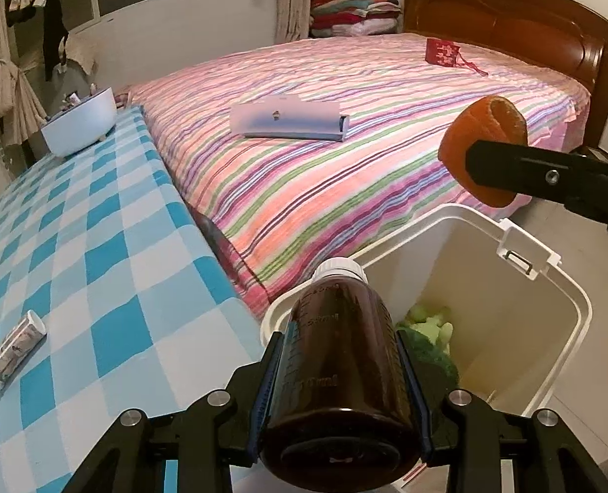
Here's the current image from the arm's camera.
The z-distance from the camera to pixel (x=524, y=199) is 745 millimeters.
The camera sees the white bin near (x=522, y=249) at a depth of 215 millimeters.
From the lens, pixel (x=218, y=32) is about 2124 millimeters away.
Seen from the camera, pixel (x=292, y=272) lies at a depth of 278 millimeters.
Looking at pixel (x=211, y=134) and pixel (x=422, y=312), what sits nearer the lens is pixel (x=422, y=312).
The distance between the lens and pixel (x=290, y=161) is 331 millimeters.
